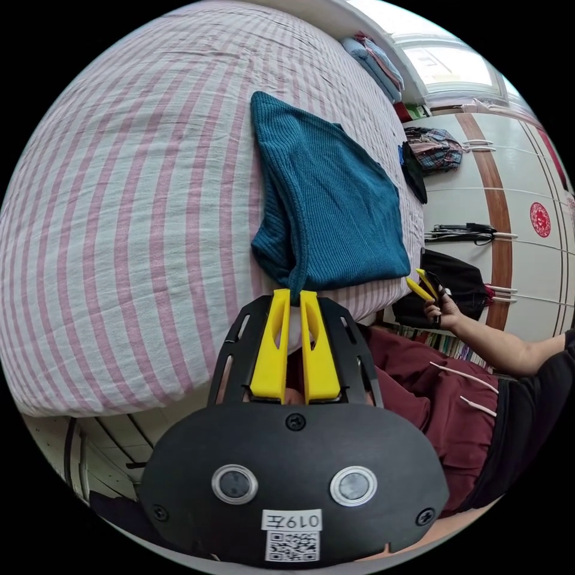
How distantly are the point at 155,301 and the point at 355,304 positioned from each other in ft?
1.155

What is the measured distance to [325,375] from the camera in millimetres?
68

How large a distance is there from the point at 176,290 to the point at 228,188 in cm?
13.4

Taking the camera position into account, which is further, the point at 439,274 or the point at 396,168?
the point at 439,274

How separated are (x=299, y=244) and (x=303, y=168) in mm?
146

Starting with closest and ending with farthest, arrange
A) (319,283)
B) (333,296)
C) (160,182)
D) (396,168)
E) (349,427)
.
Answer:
(349,427)
(160,182)
(319,283)
(333,296)
(396,168)

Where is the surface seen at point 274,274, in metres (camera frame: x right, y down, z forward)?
(-0.021, -0.021, 0.207)

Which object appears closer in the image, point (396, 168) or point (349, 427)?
point (349, 427)

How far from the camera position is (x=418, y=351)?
0.386m

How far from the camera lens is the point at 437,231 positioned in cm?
126.9

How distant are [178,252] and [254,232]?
9.6cm

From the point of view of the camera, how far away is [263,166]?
18.9cm

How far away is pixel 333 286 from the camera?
25.1cm

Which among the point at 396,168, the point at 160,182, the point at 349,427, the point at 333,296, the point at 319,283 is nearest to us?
the point at 349,427

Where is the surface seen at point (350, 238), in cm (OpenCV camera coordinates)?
(10.8, -9.8, 29.1)

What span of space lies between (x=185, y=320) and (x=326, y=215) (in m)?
0.251

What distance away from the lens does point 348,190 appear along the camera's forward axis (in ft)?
0.987

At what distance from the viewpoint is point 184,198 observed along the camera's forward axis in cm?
14.6

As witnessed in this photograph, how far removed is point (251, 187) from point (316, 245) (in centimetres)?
12.1

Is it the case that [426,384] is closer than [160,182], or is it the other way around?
[160,182]

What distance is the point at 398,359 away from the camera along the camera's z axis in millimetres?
397

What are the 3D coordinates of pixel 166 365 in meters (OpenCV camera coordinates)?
(-0.137, 0.081, 0.143)

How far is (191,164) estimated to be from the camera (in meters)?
0.142
